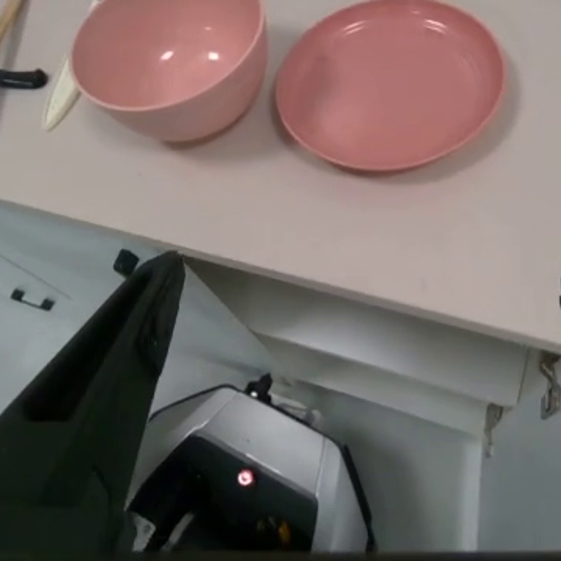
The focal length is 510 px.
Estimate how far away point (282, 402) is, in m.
1.089
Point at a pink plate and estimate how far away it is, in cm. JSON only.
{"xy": [393, 72], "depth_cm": 39.3}
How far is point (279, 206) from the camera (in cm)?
36.1
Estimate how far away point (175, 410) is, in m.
0.917
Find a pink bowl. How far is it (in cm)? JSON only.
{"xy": [167, 53], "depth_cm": 41.4}
